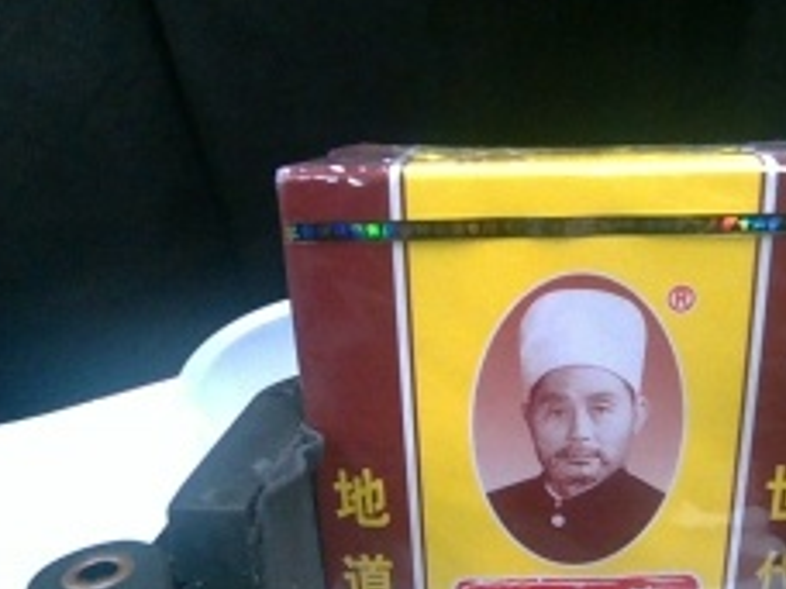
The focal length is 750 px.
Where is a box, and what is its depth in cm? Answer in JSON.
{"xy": [615, 356], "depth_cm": 7.9}
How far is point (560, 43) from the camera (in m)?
1.09
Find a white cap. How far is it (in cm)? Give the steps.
Pixel: (580, 322)
Edges: (521, 337), (642, 341)
Span in pixels = √((642 - 521)² + (341 - 337)²) = 121 px
Real span ≈ 1.3 cm
Depth = focal length · real span / span in pixels = 750 · 1.3 / 121 = 8.1 cm
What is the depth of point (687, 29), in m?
1.14
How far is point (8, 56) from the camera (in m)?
0.85
